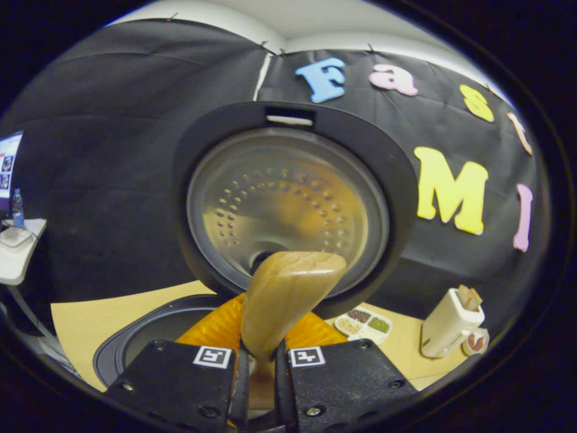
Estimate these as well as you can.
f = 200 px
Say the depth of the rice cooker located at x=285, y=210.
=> 14.1 centimeters, roughly.
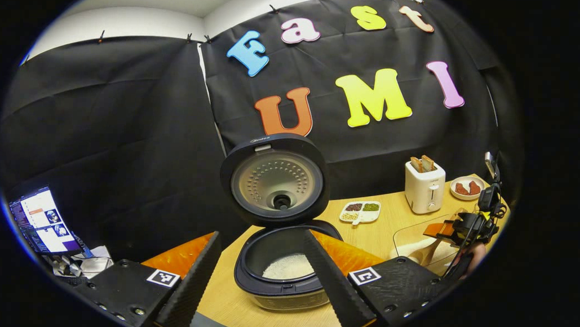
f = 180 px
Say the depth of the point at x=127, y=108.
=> 52.2 centimeters, roughly.
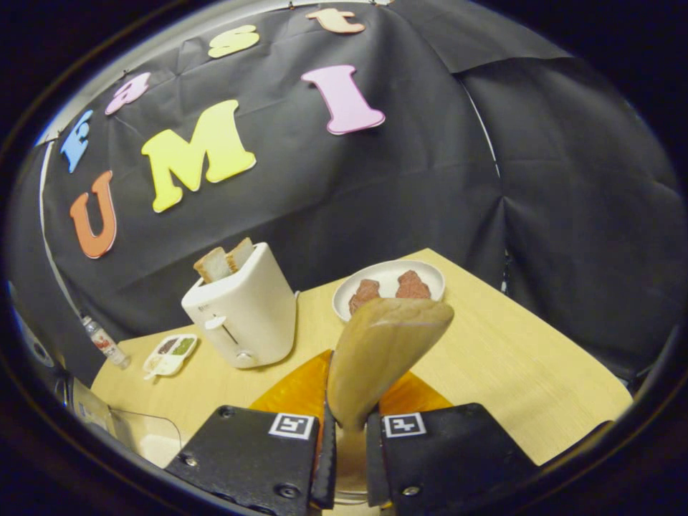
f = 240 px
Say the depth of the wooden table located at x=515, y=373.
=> 17.2 centimeters, roughly.
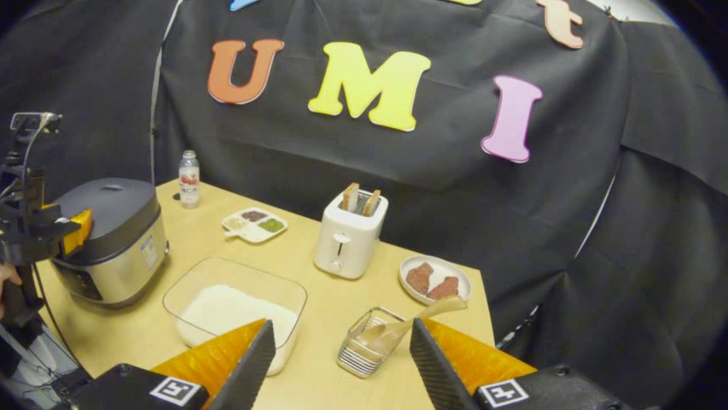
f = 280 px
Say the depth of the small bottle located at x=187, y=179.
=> 67.8 centimeters, roughly.
